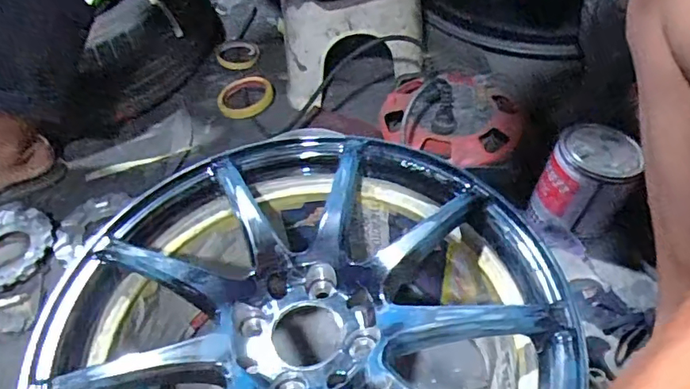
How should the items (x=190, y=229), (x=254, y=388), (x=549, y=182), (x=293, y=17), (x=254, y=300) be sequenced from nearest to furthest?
(x=254, y=388)
(x=254, y=300)
(x=190, y=229)
(x=549, y=182)
(x=293, y=17)

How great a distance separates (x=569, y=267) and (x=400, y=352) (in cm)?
30.8

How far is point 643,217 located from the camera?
2.289 ft

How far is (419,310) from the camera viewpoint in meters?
0.435

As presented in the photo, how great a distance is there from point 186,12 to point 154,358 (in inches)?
25.39

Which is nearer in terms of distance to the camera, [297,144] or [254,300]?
[254,300]

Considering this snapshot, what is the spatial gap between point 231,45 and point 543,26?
564mm

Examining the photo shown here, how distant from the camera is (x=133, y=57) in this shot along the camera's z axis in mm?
782

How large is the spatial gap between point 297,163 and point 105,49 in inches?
15.17

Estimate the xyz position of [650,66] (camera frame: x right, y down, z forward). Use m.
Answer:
(0.276, -0.116, 0.480)

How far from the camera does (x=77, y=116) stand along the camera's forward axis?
78.7 cm

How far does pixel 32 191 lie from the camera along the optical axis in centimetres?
75.3

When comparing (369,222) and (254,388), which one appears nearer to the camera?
(254,388)

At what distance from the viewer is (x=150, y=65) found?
0.799 m

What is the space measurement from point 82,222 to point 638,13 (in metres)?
0.709

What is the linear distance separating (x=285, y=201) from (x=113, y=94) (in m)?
0.387

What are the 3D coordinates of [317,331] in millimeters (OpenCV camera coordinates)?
(-32, 161, 627)

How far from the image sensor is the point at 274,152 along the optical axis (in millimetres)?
567

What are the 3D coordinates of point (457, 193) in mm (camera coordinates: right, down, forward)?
(112, -1, 529)

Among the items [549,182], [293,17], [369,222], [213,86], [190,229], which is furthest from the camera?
[213,86]

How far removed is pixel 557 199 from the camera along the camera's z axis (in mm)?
679

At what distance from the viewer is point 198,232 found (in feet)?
1.821

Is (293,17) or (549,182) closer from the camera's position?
(549,182)
